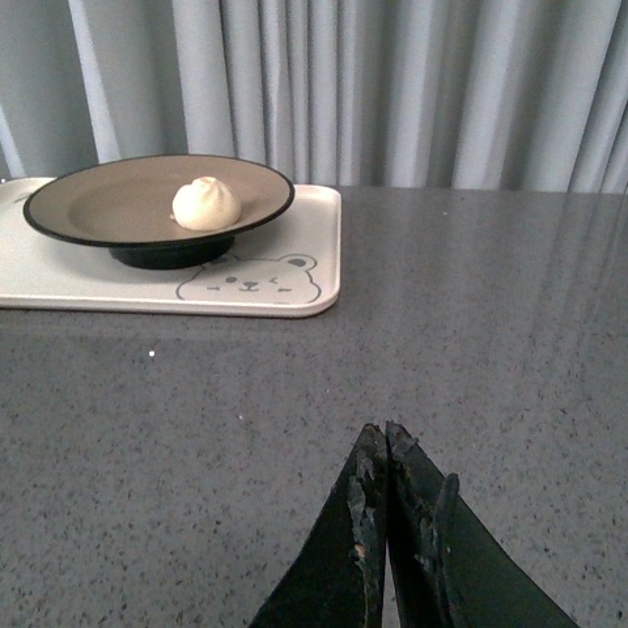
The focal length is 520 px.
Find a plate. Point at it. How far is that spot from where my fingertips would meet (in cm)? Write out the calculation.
Where the fingertips would meet: pixel (369, 437), depth ≈ 10.0 cm
Plate: pixel (111, 206), depth ≈ 49.2 cm
Forward = object depth − fingertip depth = 49.2 − 10.0 = 39.2 cm
Right of the fingertips ≈ -21.4 cm
Down from the fingertips ≈ -13.1 cm
Distance = √(forward² + right² + down²) = √(39.2² + (-21.4)² + (-13.1)²) = 46.5 cm
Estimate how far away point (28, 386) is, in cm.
31.2
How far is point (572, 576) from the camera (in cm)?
21.5
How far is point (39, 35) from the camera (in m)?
0.586
